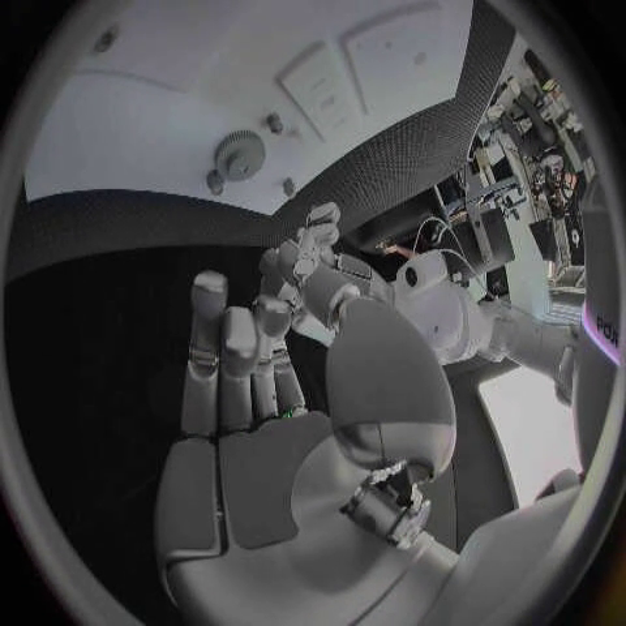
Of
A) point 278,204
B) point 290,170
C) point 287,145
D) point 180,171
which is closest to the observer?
point 180,171

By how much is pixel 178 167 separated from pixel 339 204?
1.282 feet

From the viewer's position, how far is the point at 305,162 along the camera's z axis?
0.778 ft

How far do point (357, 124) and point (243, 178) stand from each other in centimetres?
17.0

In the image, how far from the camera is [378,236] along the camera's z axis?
1416mm

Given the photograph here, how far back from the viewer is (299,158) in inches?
8.78

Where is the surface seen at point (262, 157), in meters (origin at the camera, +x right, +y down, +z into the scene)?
(-0.055, -0.151, 0.177)

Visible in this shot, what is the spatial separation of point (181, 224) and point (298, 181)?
0.206 meters

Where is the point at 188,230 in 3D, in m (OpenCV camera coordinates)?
(-0.207, -0.114, 0.250)

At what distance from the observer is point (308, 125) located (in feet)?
0.562

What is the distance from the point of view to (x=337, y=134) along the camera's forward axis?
0.651ft

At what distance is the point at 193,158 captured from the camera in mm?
140

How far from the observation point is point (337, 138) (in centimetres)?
20.7

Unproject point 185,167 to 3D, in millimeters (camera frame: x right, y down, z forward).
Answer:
(-139, -132, 144)

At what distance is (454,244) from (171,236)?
147.5 cm

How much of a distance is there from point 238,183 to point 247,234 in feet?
0.550

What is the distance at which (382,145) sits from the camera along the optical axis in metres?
0.248

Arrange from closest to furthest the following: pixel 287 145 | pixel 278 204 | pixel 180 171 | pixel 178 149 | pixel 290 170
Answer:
pixel 178 149, pixel 180 171, pixel 287 145, pixel 290 170, pixel 278 204

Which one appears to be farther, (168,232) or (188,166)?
(168,232)

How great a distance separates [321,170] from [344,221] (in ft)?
1.091

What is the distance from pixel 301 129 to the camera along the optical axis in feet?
0.571

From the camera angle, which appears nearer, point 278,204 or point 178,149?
point 178,149

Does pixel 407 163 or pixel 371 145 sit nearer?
pixel 371 145
